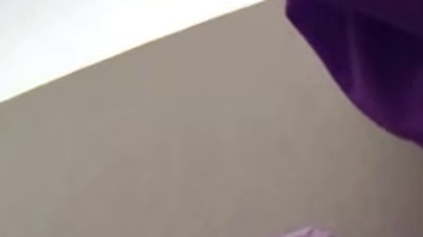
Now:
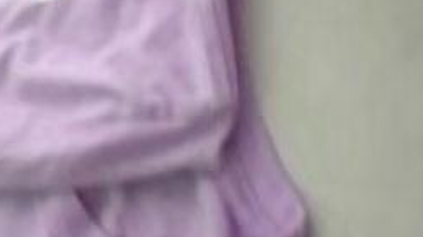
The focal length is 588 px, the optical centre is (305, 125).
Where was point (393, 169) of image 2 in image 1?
out of view
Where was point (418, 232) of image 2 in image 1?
out of view
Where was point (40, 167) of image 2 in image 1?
out of view
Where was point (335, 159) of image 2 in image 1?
out of view
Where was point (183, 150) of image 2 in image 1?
out of view
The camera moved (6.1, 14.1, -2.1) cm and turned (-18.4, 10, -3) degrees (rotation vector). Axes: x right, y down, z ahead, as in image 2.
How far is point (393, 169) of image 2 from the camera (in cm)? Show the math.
Same point in image 1: out of view, so can't triangulate
Depth by eye ~ 21.3 cm
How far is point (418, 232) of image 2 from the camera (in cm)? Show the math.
Same point in image 1: out of view, so can't triangulate
Depth by eye ~ 20.7 cm
